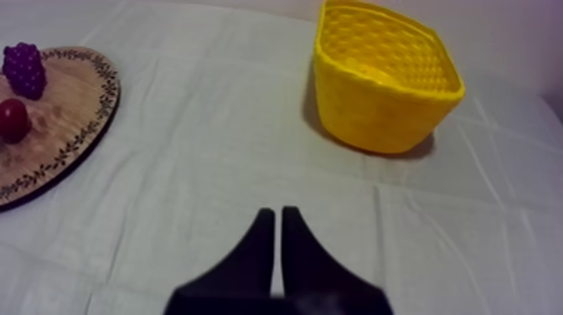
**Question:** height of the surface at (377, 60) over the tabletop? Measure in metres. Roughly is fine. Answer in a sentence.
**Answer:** It's 0.02 metres up.

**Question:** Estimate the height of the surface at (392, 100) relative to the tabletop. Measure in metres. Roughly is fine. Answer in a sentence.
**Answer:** Its height is 0.09 metres.

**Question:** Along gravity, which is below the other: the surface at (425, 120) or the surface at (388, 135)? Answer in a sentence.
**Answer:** The surface at (388, 135) is lower.

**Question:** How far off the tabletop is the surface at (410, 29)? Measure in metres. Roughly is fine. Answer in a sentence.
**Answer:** Its height is 0.09 metres.

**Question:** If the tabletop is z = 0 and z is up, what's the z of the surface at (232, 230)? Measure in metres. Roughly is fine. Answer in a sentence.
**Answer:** It's 0.00 metres up.

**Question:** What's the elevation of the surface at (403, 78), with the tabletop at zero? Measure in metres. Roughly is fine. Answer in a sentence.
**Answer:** Its height is 0.02 metres.

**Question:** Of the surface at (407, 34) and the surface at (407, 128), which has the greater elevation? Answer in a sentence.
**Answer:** It's the surface at (407, 34).

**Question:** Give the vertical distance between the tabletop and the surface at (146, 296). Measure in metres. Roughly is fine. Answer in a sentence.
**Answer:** It's 0.00 metres up.

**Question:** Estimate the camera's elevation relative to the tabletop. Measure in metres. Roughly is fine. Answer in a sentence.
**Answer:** It's 0.26 metres up.

